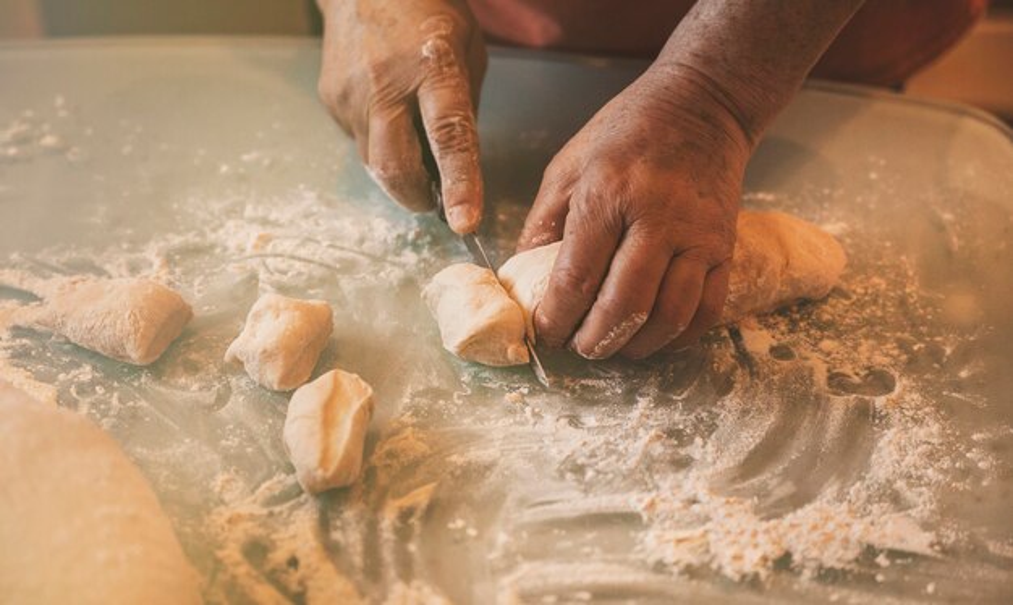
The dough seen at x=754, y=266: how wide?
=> 5.5 cm
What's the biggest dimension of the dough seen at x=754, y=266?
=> 18.1 cm
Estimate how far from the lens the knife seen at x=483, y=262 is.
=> 74.7 cm
